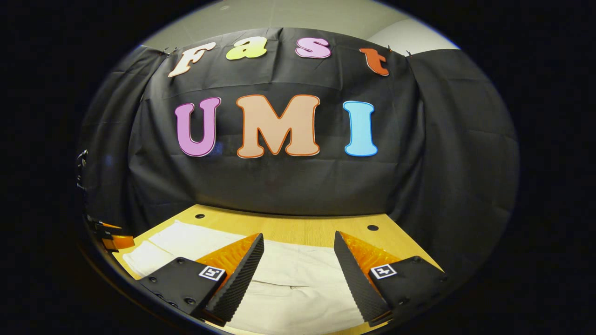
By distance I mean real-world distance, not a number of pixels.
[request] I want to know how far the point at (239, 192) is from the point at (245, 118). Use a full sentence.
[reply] The straight-line distance between the point at (239, 192) and the point at (245, 118) is 36.1 cm.
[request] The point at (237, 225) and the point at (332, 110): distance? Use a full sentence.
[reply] The distance of the point at (237, 225) from the point at (332, 110) is about 67.1 cm.
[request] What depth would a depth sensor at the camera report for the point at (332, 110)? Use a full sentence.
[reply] By my estimate, the point at (332, 110) is 57.9 cm from the camera.
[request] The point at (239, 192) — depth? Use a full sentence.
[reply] Seen from the camera, the point at (239, 192) lies at a depth of 62.2 cm.
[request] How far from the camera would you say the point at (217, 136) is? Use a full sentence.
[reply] From the viewpoint of this photo, the point at (217, 136) is 53.7 cm away.
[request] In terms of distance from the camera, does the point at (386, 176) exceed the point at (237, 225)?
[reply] yes
